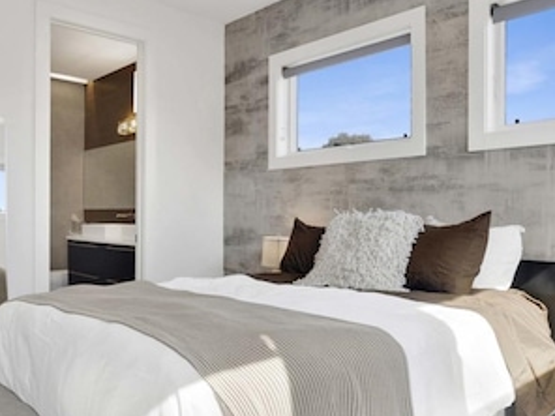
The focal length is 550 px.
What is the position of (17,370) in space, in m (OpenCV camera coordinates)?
(-0.91, 0.57, 1.92)

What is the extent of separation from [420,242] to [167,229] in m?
2.29

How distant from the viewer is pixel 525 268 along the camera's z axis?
110 inches

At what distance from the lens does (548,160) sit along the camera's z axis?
9.18 ft

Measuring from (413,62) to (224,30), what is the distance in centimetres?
205

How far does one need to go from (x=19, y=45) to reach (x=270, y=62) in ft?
5.92

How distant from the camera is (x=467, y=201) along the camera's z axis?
10.2ft

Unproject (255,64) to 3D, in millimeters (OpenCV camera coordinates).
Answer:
(-179, -1172, 4520)

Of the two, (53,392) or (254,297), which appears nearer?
(53,392)

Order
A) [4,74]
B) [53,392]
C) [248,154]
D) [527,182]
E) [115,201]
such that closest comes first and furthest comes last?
1. [53,392]
2. [527,182]
3. [4,74]
4. [248,154]
5. [115,201]

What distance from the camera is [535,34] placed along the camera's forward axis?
118 inches

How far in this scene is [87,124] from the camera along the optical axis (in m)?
6.40

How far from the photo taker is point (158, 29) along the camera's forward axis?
171 inches

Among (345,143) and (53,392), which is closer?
(53,392)

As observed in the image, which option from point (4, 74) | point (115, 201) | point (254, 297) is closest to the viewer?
point (254, 297)

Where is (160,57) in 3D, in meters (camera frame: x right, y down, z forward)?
(-0.93, -1.20, 4.38)

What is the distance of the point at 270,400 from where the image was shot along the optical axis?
4.35 ft

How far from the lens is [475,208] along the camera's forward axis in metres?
3.08

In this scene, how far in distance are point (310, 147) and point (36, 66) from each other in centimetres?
201

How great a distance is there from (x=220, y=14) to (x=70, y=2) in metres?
1.25

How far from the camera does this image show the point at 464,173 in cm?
314

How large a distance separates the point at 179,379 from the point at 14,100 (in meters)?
2.95

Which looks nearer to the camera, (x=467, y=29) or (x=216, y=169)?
(x=467, y=29)
